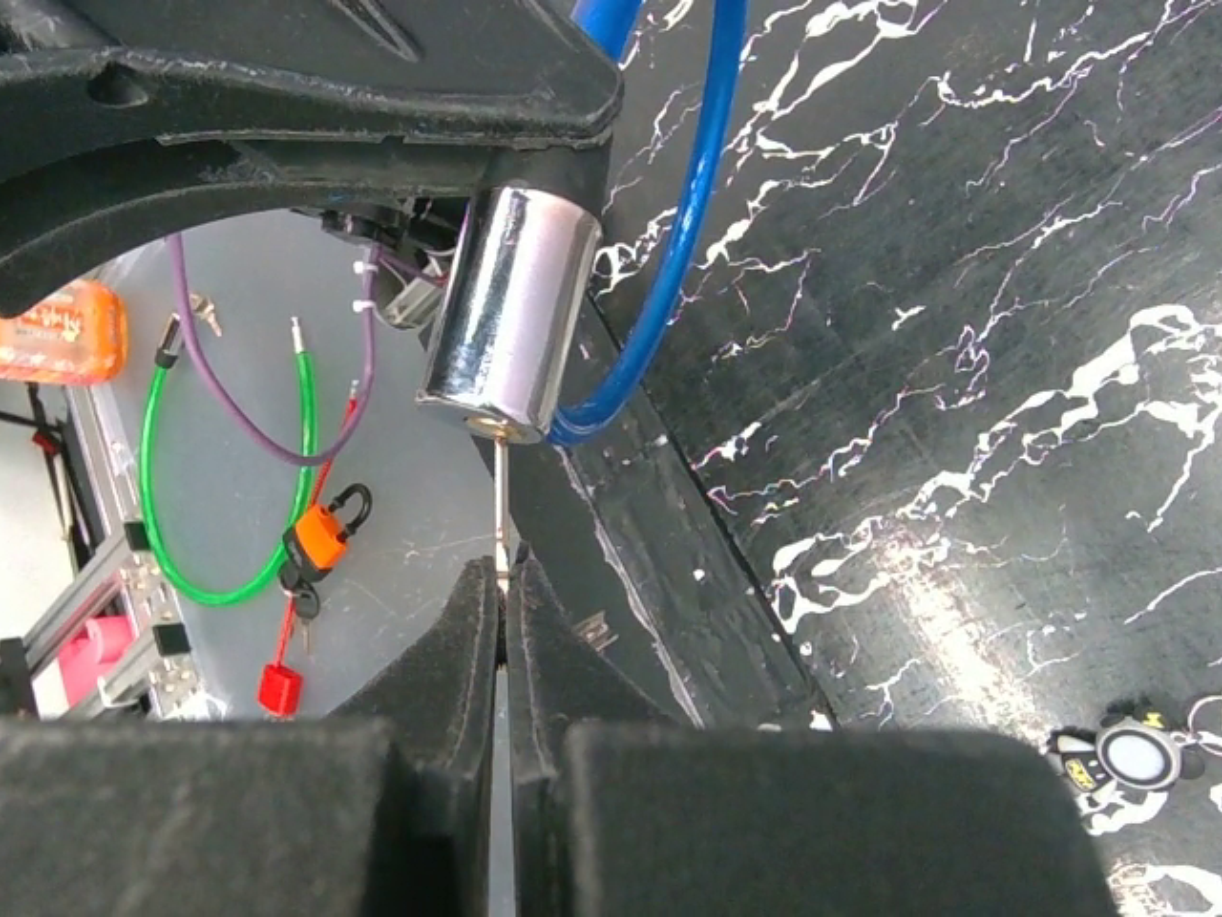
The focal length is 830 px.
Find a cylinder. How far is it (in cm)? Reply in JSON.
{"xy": [505, 325], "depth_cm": 13.9}
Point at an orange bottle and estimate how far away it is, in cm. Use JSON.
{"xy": [56, 344], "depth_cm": 78.1}
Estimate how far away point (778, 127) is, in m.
0.433
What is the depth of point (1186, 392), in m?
0.327
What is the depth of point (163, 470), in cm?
78.8
